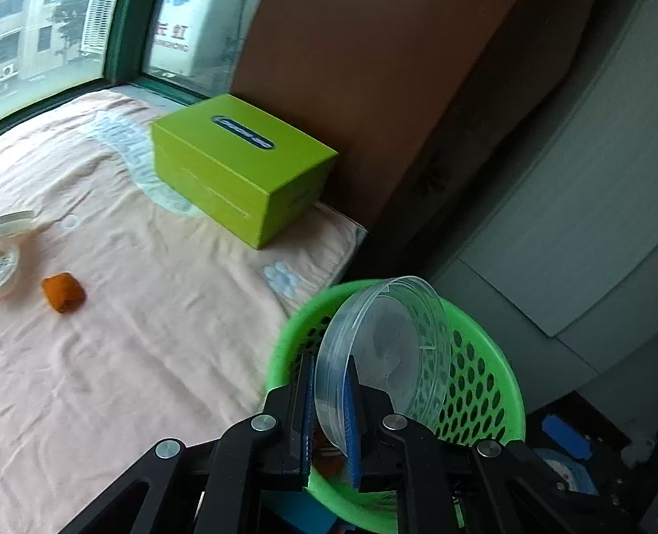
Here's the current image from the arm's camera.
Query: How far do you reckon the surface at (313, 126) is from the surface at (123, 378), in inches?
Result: ~14.8in
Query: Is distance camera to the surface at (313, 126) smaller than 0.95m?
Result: Yep
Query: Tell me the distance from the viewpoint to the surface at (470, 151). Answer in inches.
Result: ~23.9in
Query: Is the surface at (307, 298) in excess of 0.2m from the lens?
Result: Yep
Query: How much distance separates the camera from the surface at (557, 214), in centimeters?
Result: ~50.4cm
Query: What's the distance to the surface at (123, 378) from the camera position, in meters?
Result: ~0.202m
